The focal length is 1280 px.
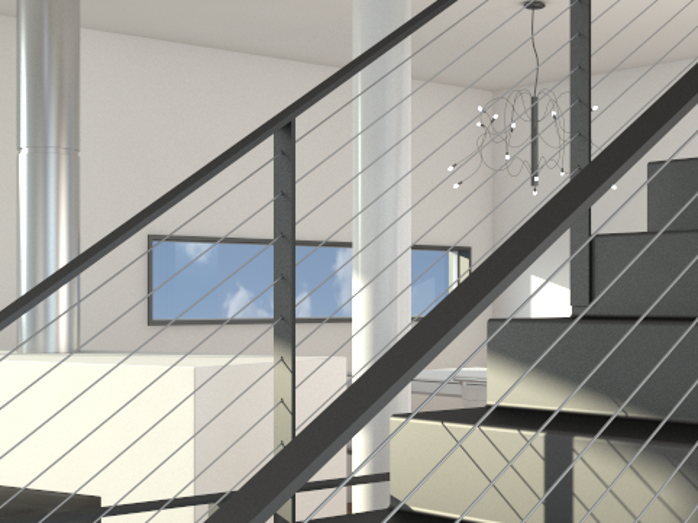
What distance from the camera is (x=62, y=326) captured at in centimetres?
458

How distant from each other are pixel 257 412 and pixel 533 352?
1.65 meters

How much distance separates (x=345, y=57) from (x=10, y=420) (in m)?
2.85

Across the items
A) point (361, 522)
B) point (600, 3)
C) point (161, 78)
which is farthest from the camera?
point (161, 78)

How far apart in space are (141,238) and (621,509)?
4166 mm

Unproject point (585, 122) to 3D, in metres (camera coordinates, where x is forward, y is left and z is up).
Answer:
(2.55, -0.47, 0.28)

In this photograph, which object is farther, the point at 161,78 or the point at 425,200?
the point at 425,200

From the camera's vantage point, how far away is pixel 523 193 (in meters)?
7.02

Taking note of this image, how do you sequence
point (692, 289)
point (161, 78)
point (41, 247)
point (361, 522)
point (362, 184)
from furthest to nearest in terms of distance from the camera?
point (161, 78)
point (41, 247)
point (362, 184)
point (692, 289)
point (361, 522)

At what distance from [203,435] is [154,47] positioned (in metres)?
2.69

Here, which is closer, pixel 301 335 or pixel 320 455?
pixel 320 455

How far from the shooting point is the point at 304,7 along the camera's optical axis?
17.0 ft

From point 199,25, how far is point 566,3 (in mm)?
1573

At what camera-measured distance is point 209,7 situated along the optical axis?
205 inches

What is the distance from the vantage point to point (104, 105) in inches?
224

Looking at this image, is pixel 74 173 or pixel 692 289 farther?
pixel 74 173

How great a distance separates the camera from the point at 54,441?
391cm

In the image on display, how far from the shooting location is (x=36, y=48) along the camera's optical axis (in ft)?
15.1

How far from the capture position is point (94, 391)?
382 centimetres

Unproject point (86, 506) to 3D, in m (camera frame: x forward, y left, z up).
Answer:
(3.84, 0.78, -0.73)

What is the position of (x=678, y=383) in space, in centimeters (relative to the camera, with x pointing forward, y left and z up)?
(208, -54, -20)

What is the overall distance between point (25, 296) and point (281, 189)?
468mm

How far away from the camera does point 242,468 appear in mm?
3769
